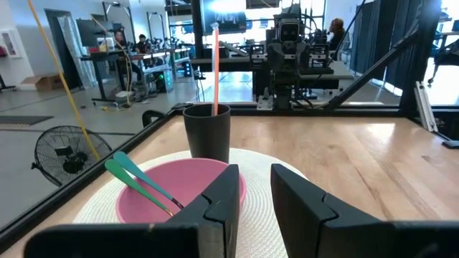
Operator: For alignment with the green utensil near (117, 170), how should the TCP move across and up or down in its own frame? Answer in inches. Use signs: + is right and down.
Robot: [-6.1, 3.6]
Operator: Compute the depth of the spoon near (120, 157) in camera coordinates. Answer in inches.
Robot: 12.2
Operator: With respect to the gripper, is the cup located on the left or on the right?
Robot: left
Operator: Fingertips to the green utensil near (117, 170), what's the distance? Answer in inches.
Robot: 9.5
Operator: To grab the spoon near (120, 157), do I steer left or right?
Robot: left
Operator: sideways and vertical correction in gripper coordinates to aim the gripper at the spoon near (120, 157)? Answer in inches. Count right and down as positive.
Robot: [-6.3, 3.2]
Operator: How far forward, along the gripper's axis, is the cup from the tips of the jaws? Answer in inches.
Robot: 9.5
